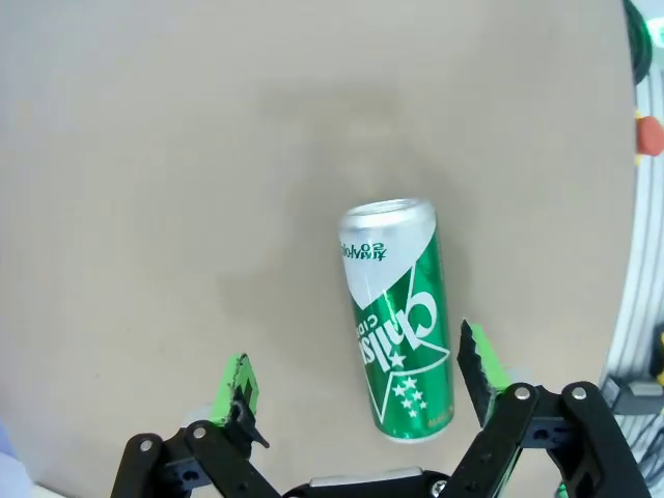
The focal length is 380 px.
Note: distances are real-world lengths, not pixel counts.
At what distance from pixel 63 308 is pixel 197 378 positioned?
0.119 m

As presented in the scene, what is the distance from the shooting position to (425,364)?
18.2 cm

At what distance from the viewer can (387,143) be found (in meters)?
0.209

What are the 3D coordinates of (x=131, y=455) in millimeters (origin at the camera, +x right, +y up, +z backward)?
(-56, -55, -82)

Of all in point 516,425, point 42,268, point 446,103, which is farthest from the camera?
point 42,268

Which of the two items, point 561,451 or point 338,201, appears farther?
point 338,201

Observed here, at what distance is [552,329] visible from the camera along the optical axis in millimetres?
234

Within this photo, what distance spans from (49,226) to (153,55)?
143 millimetres

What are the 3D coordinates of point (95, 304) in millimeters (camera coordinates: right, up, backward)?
(-170, -35, -231)

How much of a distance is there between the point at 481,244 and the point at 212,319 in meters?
0.177

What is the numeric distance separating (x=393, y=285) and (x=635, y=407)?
1.527 feet

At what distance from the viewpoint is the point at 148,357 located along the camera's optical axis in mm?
239

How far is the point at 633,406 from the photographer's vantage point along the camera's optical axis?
360mm

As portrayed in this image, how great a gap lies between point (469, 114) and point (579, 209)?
3.96 inches

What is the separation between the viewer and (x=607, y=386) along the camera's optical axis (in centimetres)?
38.5

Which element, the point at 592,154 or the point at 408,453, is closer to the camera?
the point at 592,154

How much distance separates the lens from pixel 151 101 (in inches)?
7.96

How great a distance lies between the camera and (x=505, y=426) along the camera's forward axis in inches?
3.18

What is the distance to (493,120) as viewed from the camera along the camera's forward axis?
205 millimetres

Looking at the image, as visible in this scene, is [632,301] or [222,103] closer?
[222,103]

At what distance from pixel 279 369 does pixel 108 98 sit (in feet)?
0.704

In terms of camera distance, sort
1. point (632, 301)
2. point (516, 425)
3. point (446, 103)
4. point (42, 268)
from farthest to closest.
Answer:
1. point (632, 301)
2. point (42, 268)
3. point (446, 103)
4. point (516, 425)

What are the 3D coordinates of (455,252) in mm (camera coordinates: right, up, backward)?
(75, 2, -223)
